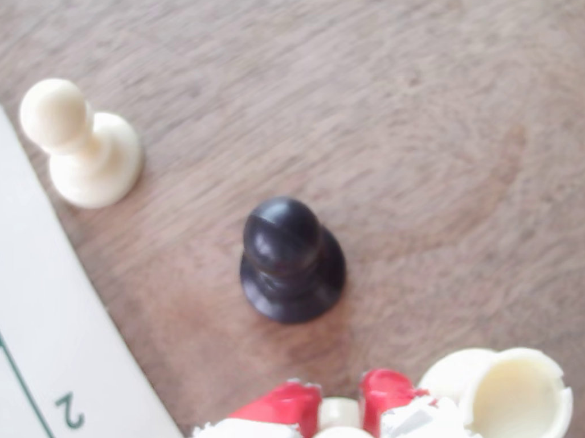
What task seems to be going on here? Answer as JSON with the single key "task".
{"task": "handling chess pieces"}
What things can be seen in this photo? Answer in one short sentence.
There is a cream pawn, a black pawn, part of a white sheet with a green line and a number on it, and some red, white and cream parts at the bottom edge.
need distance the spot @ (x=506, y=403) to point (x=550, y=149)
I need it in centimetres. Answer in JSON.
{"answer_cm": 5.8}
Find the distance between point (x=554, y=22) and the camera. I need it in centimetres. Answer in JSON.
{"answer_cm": 14.1}
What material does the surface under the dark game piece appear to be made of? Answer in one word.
Wood
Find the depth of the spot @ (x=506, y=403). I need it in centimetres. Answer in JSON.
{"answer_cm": 9.7}
